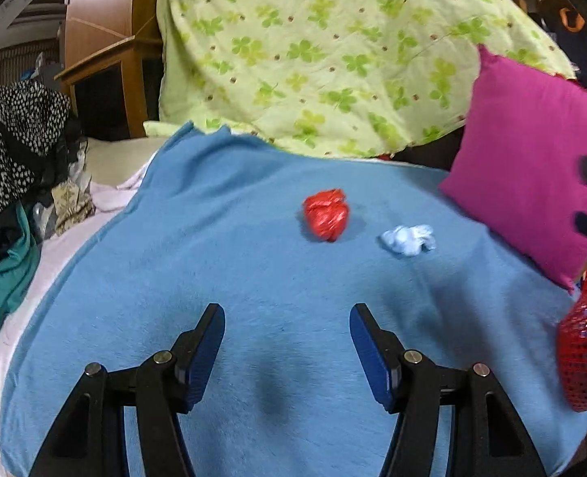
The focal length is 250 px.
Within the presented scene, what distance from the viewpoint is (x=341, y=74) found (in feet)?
2.39

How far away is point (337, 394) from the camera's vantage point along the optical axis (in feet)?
0.58

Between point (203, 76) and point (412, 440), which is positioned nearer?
point (412, 440)

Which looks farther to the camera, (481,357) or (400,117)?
(400,117)

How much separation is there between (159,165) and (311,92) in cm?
56.1

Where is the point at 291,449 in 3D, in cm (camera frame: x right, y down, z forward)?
(0.0, 15.9, 13.9)

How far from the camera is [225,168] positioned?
0.51 meters

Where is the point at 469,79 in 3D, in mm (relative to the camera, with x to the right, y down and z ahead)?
(481, -432, 443)

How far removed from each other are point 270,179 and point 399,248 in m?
0.32

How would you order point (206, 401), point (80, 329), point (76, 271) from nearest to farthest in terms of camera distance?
point (206, 401) → point (80, 329) → point (76, 271)

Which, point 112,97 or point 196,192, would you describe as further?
point 112,97

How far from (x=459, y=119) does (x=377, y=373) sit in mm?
749

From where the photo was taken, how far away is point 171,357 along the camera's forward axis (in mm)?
70

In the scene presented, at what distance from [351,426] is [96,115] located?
1.13 m

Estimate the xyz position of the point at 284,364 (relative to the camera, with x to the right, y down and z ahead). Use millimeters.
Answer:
(-7, 112, 201)

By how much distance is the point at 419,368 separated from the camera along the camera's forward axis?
66 mm

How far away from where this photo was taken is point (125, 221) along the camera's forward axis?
1.283 feet

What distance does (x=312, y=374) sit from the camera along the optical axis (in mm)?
193

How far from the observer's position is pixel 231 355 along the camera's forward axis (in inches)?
8.13

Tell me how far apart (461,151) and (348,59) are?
56.4cm

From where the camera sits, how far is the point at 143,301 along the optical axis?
0.816ft

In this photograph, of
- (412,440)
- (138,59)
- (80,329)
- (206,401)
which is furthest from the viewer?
(138,59)

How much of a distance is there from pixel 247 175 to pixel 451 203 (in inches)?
17.57
